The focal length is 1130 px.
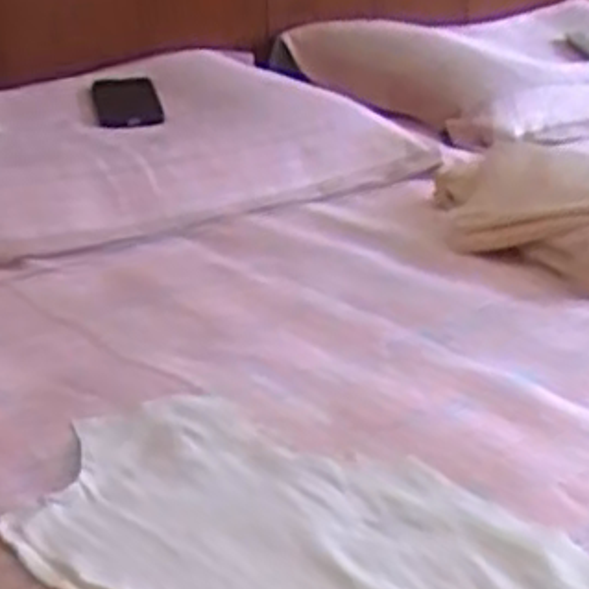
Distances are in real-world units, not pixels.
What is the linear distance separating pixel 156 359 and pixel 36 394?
0.096 metres

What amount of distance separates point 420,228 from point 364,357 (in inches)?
12.69

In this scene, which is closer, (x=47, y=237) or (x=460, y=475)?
(x=460, y=475)

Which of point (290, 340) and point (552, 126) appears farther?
point (552, 126)

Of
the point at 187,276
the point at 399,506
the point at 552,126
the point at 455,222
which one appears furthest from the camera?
the point at 552,126

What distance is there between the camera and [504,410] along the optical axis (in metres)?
0.781

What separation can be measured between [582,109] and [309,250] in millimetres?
730

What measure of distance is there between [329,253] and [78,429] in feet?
1.469

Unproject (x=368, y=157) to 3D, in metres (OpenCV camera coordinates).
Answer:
(0.089, -0.165, 1.357)

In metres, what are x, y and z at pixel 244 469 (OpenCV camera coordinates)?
(-0.031, 0.108, 0.697)

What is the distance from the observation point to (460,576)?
583 mm

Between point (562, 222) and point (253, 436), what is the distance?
45.6 centimetres

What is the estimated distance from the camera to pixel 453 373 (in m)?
0.846

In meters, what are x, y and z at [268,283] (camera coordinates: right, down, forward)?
(-0.024, -0.010, 1.036)

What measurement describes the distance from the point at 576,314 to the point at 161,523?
1.536ft

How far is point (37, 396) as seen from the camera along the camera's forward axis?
79.0 centimetres

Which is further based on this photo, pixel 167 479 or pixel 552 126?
pixel 552 126

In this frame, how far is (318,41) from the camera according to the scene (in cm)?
184.5

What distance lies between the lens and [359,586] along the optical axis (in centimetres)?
57.6

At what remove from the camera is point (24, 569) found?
1.938ft

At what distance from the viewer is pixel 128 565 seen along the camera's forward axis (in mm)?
592

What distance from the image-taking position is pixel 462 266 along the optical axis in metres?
1.076

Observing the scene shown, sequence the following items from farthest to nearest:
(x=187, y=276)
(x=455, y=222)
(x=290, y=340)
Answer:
(x=455, y=222)
(x=187, y=276)
(x=290, y=340)
